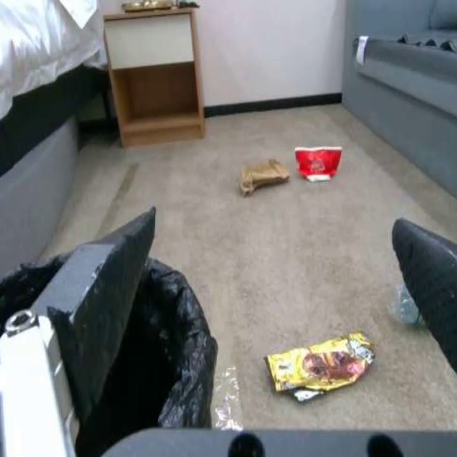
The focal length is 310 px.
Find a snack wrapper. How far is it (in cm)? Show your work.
Position in the image: (313, 370)
Opposite edges: (273, 381), (374, 354)
Size in the image = sqrt((374 - 273)**2 + (381 - 354)**2) = 105 px
Real size ~ 18.1 cm
Distance from the camera = focal length * real size / size in the image = 310 * 18.1 / 105 = 53.4 cm
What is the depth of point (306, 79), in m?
1.811
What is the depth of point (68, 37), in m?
1.031
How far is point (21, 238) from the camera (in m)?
0.774
